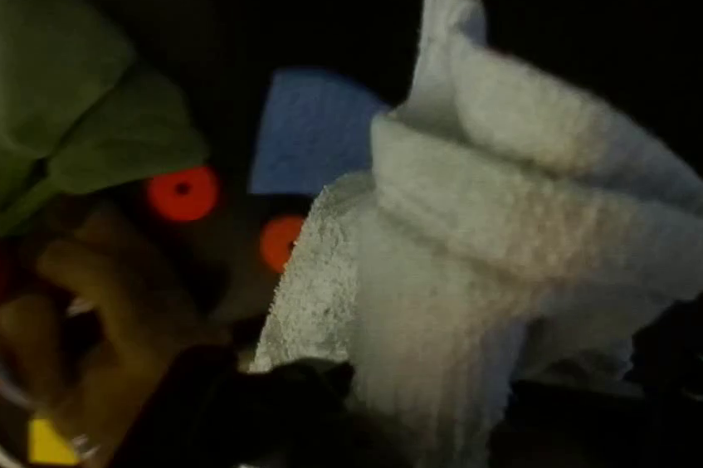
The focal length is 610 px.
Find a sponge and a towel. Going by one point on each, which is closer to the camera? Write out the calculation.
Sponge: at (312, 132), depth ≈ 32.3 cm
Towel: at (499, 228), depth ≈ 11.1 cm
Comparison: 11.1 < 32.3
Closer: towel
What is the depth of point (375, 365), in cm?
12.4
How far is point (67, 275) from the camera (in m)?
0.311
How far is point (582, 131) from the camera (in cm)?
10.9
